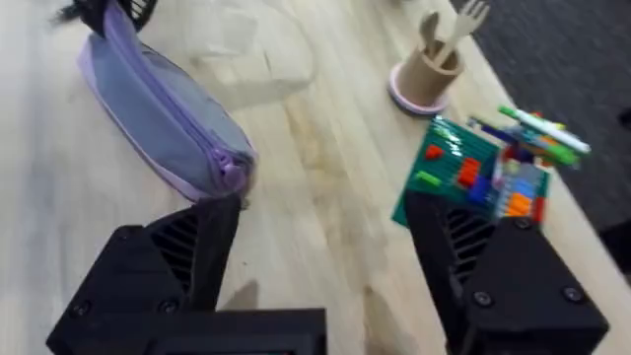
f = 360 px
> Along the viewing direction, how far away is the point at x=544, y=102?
About 169.5cm
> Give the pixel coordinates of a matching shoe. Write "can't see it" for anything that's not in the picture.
can't see it
